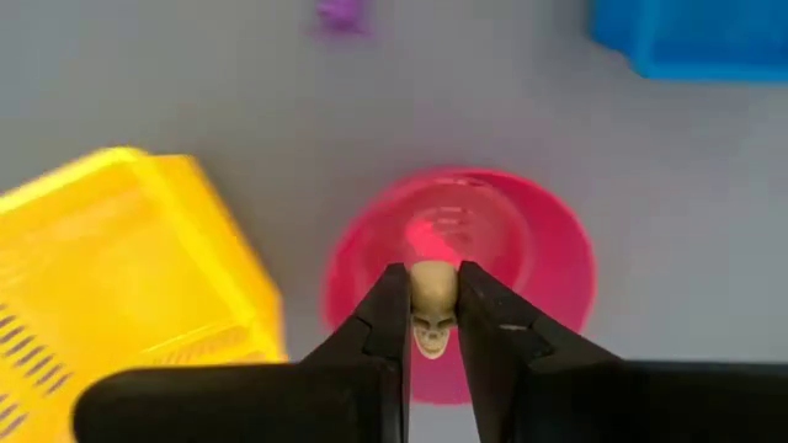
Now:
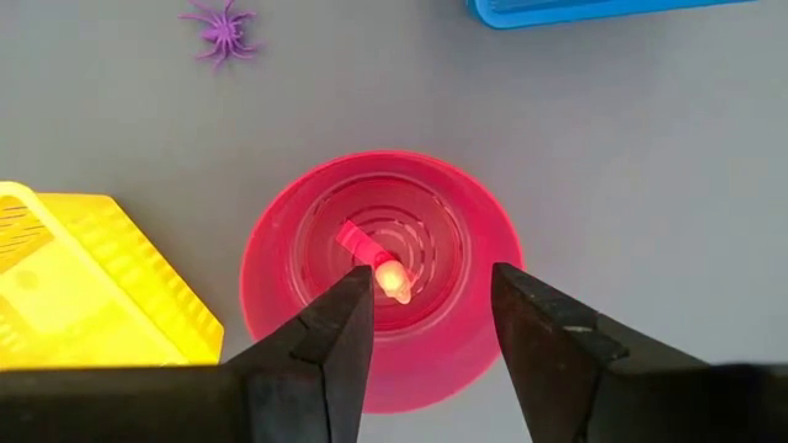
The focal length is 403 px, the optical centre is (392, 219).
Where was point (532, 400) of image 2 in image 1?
on the gripper
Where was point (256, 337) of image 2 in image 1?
[326, 324]
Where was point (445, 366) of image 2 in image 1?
hidden
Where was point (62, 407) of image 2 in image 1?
on the gripper
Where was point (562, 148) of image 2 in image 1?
[637, 184]
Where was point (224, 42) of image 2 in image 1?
[338, 19]
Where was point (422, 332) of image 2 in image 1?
hidden
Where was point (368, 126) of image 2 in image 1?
[460, 129]
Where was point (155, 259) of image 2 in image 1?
[224, 225]
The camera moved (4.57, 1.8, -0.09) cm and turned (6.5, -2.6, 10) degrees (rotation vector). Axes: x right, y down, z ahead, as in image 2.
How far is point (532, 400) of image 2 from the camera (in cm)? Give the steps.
In image 1: it moves with the camera, so can't triangulate
Estimated depth: about 8.2 cm
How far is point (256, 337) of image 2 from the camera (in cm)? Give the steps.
In image 1: (326, 324)
Lens distortion: small
Without the rotation = (326, 324) rotated by (-6.5, 2.6, -10) degrees = (366, 382)
Shift in x = 366 - 256 = 110 px
Pixels from centre = 366 - 392 = -26 px
Depth = (focal length * move right - pixels from centre * move ahead) / shift = (403 * 4.57 - (-26) * (-0.09)) / 110 = (1841.71 - 2.34) / 110 = 1839.37 / 110 = 16.7 cm
